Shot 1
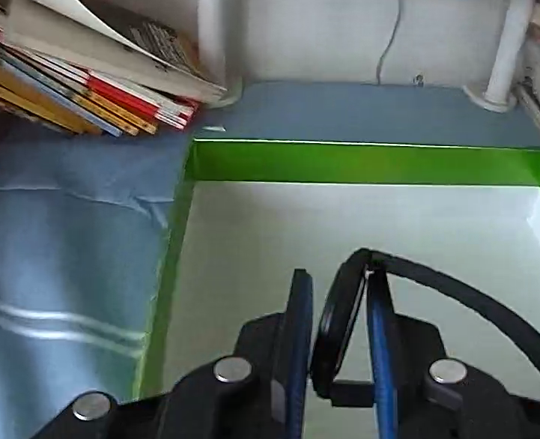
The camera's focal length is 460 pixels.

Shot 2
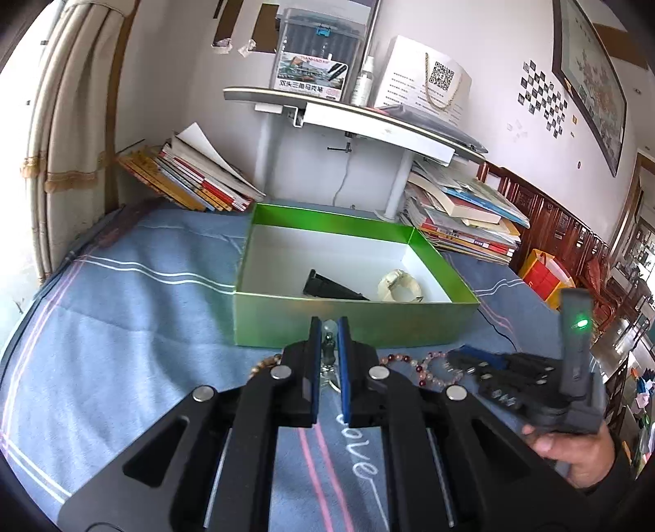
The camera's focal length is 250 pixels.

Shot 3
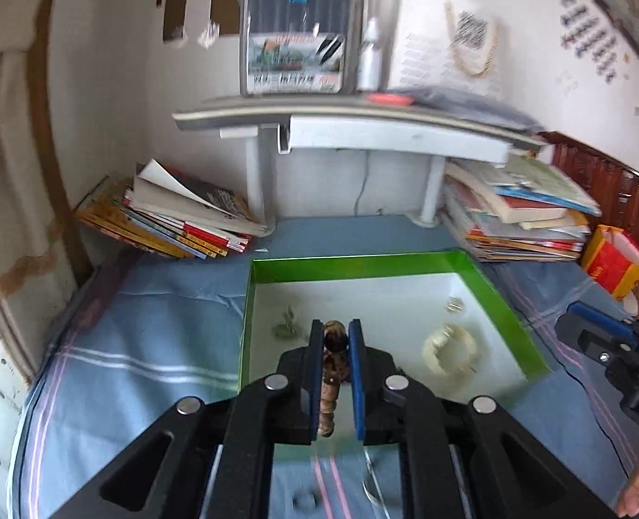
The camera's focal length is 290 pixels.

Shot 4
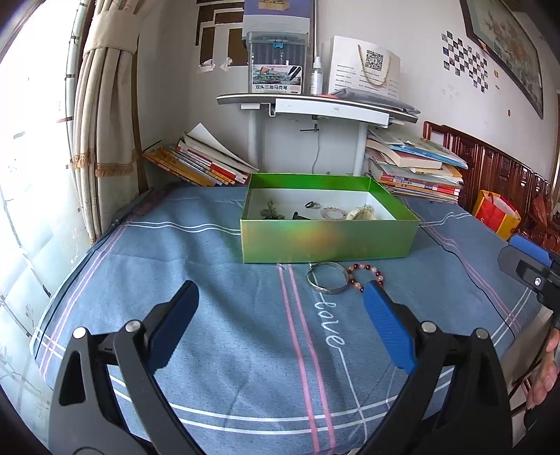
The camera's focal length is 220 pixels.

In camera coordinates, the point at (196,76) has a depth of 20.8 in.
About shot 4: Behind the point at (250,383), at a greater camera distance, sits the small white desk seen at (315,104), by 8.2 in.
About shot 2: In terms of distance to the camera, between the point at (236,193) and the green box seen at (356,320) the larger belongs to the point at (236,193).
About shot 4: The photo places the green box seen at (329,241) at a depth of 11.7 in.
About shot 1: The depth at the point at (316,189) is 12.9 in.
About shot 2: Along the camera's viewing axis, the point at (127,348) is 7.2 in out.
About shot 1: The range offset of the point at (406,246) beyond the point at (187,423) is 10.3 in.
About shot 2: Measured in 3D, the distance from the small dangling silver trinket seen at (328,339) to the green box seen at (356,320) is 4.5 in.
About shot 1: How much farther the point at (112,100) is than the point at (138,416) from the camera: 12.7 in.
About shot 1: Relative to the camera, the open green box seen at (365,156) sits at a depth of 12.2 in.
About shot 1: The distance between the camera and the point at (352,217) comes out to 13.3 in.
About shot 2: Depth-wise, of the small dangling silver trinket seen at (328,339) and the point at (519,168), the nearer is the small dangling silver trinket seen at (328,339).
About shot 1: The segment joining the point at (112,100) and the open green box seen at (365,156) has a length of 9.4 in.
